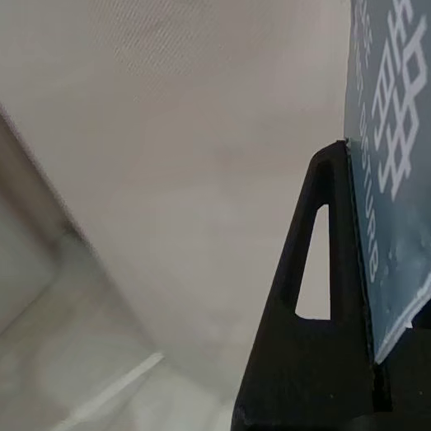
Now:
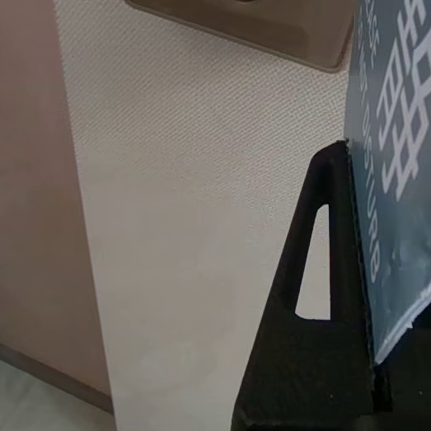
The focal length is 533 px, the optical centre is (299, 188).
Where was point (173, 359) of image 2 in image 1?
[118, 236]
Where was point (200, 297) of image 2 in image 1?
[93, 171]
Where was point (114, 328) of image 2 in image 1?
[69, 202]
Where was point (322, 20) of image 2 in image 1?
out of view
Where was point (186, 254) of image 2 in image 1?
[59, 126]
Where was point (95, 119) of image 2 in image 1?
out of view
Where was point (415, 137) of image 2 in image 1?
on the gripper
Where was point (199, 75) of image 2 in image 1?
out of view
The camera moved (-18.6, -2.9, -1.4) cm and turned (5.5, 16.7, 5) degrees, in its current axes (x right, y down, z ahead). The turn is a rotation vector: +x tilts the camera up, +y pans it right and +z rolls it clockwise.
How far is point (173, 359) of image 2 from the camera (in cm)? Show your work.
Same point in image 1: (118, 236)
Lens distortion: small
Without the rotation = (118, 236) rotated by (-5.5, -16.7, -5) degrees = (-77, 327)
Disparity in x = -77 - 173 = -250 px
Pixels from centre = -77 - 299 = -376 px
Depth = (focal length * move right - pixels from centre * move ahead) / disparity = (533 * (-18.6) - (-376) * (-1.4)) / (-250) = (-9913.8 - 526.4) / (-250) = -10440.2 / (-250) = 41.8 cm
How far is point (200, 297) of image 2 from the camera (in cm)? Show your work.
Same point in image 1: (93, 171)
Lens distortion: small
Without the rotation = (93, 171) rotated by (-5.5, -16.7, -5) degrees = (-114, 253)
Disparity in x = -114 - 200 = -314 px
Pixels from centre = -114 - 299 = -413 px
Depth = (focal length * move right - pixels from centre * move ahead) / disparity = (533 * (-18.6) - (-413) * (-1.4)) / (-314) = (-9913.8 - 578.2) / (-314) = -10492 / (-314) = 33.4 cm
